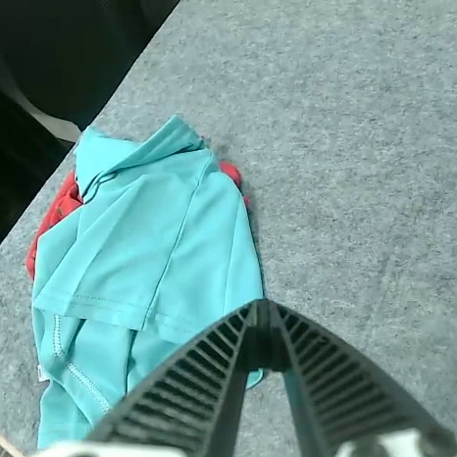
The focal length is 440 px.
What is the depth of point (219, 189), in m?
0.368
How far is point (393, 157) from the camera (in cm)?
36.3
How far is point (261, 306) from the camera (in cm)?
13.1
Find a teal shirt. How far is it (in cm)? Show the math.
Location: (140, 265)
Edge pixels: (32, 287), (261, 272)
Apparent size = sqrt((261 - 32)^2 + (287 - 272)^2) = 229 px
True size: about 17.5 cm
Depth = focal length * true size / apparent size = 440 * 17.5 / 229 = 33.6 cm
